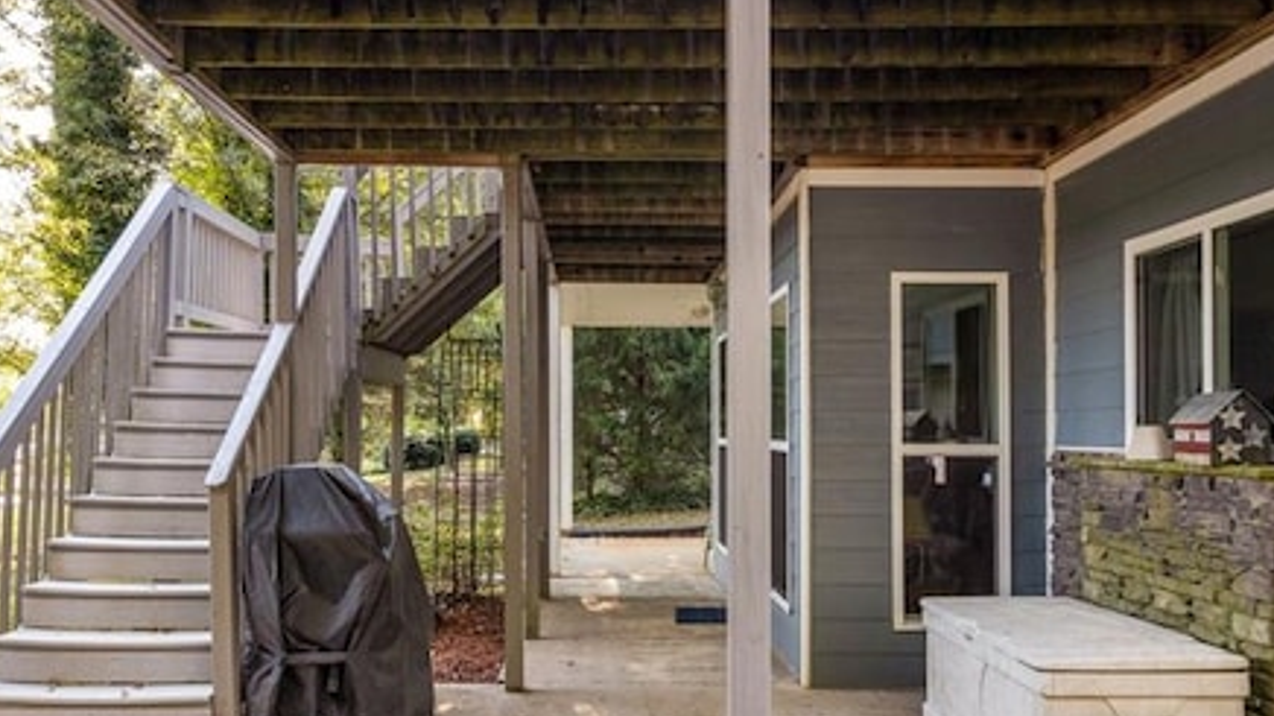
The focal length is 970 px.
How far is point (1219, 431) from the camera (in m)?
3.510
